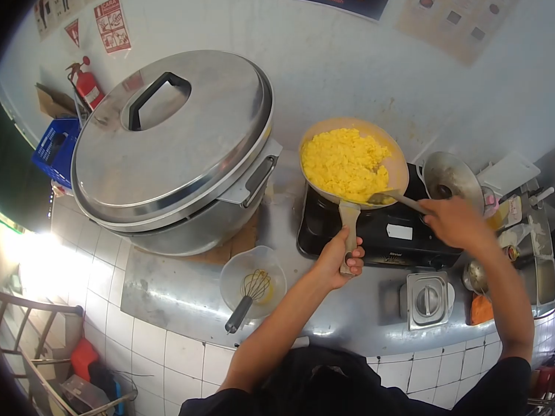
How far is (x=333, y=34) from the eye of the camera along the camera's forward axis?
1.822ft

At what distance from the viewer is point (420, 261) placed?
61.9 centimetres

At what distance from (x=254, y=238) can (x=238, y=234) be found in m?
0.05

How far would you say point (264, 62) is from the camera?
72.3 centimetres

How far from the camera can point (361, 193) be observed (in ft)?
1.85

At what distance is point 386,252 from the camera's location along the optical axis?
615 mm

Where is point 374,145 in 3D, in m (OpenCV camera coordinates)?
(0.290, -0.192, 0.625)

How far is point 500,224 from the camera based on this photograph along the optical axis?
56.9 centimetres

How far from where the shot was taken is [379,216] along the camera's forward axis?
62.4cm

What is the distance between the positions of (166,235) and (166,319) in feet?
0.89

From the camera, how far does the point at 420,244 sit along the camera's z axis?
591mm

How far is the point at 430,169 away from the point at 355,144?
11.12 inches

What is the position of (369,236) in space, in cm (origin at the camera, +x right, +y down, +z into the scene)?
(27.3, 8.7, 63.9)

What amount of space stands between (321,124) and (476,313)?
0.91 metres

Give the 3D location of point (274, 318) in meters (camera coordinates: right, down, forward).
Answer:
(-0.011, 0.186, 0.353)

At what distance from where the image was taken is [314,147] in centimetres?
60.6

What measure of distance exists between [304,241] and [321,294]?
28.8 centimetres

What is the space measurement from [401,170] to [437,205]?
296 mm
